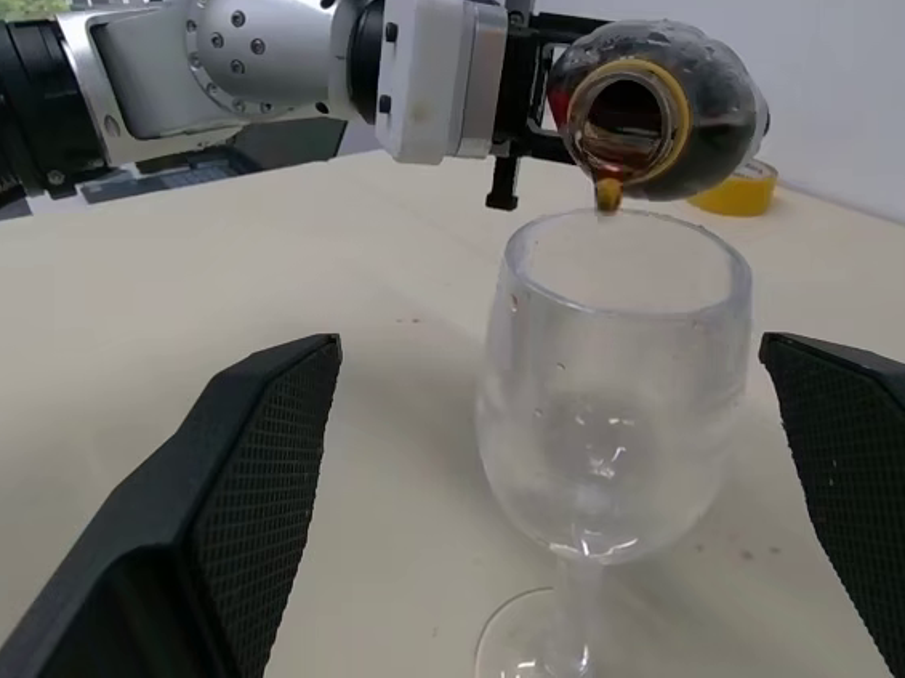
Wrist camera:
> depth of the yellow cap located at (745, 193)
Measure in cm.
62.4 cm.
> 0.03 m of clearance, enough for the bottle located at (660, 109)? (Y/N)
N.
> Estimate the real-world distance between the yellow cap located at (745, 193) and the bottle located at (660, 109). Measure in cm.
50.7 cm.
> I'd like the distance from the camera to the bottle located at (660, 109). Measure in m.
0.166 m.
